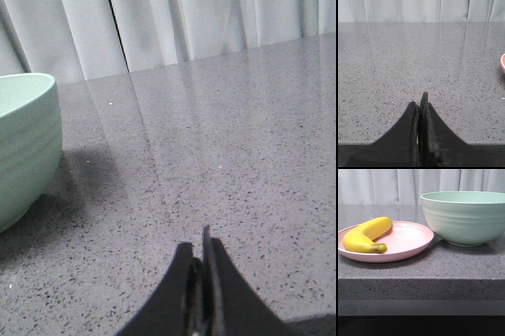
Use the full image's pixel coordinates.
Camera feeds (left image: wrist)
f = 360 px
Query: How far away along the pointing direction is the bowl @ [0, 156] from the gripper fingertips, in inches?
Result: Looks like 4.8 inches.
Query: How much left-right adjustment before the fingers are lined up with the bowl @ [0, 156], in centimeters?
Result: Approximately 12.7 centimeters to the left.
